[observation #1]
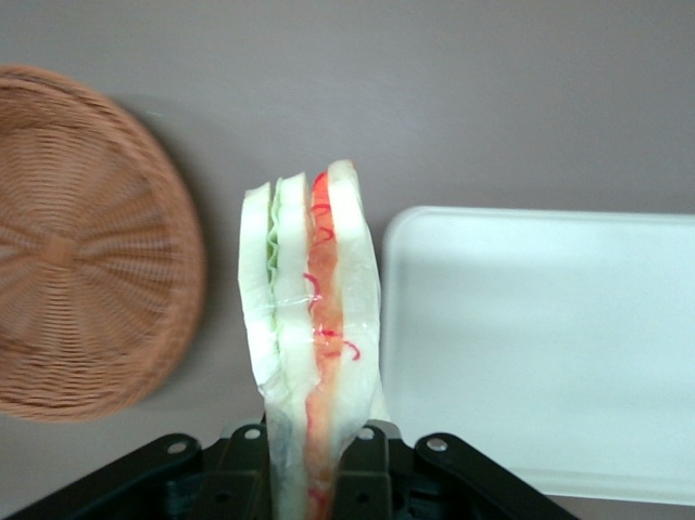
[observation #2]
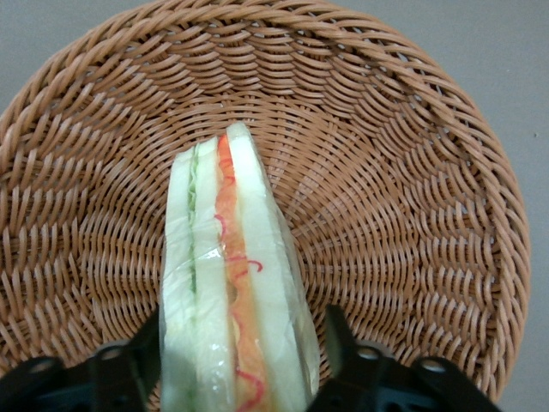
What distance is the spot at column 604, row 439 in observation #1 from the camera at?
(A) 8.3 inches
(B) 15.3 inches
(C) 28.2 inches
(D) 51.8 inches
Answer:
(B) 15.3 inches
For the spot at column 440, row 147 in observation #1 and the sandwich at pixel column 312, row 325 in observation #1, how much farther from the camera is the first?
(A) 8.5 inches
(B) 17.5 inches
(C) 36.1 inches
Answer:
(A) 8.5 inches
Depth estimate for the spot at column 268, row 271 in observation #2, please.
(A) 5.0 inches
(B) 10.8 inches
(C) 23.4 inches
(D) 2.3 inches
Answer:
(A) 5.0 inches
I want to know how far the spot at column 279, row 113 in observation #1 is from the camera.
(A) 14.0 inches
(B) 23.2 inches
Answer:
(A) 14.0 inches
